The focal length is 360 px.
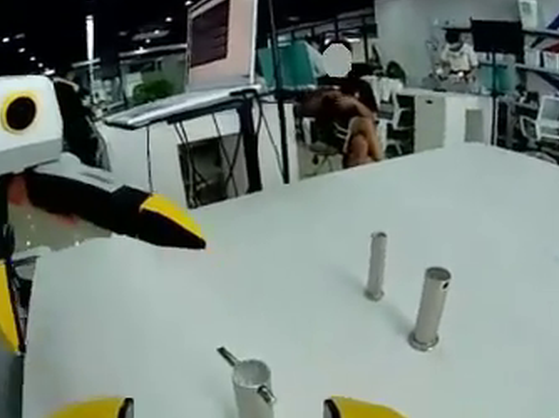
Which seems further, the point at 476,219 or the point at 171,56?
the point at 171,56

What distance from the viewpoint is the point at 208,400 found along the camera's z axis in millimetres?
213

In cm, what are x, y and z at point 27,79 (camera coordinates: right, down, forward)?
(-15.1, -8.7, 17.0)

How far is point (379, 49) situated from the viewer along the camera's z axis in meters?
5.530

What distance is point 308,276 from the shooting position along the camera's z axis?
1.179ft

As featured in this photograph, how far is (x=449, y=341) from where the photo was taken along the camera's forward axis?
0.252 m

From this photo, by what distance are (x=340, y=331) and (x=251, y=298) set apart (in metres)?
0.095

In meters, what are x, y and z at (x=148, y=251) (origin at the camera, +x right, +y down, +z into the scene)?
(-0.169, 0.054, 0.433)

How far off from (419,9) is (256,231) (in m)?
5.967

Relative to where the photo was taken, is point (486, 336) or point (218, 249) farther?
point (218, 249)

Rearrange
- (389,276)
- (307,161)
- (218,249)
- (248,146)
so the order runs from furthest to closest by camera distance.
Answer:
(307,161)
(248,146)
(218,249)
(389,276)

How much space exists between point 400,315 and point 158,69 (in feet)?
18.029

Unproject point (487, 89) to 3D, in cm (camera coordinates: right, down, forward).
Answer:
(235.5, -134.6, 328.1)

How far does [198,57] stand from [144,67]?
4.771m

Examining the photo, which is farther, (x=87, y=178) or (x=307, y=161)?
(x=307, y=161)

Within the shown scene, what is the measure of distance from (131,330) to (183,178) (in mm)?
1836

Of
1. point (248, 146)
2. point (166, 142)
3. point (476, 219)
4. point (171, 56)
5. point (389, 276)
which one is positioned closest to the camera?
point (389, 276)

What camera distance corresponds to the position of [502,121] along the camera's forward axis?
3719 mm

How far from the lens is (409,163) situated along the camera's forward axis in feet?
2.486

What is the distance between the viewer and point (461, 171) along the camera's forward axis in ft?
2.288

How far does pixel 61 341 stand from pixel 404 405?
296 millimetres

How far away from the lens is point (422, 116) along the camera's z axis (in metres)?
3.191

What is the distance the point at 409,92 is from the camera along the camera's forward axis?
131.09 inches
